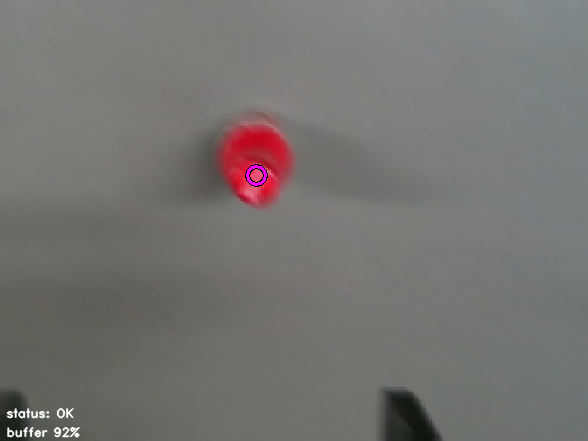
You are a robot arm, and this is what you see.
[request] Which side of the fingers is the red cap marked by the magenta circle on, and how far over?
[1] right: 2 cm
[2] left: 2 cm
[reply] [1] right: 2 cm
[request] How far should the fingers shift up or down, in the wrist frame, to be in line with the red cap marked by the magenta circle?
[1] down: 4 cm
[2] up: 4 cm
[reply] [2] up: 4 cm
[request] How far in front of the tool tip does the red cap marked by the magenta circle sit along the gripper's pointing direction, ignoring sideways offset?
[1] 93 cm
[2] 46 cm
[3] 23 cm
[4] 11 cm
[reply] [3] 23 cm
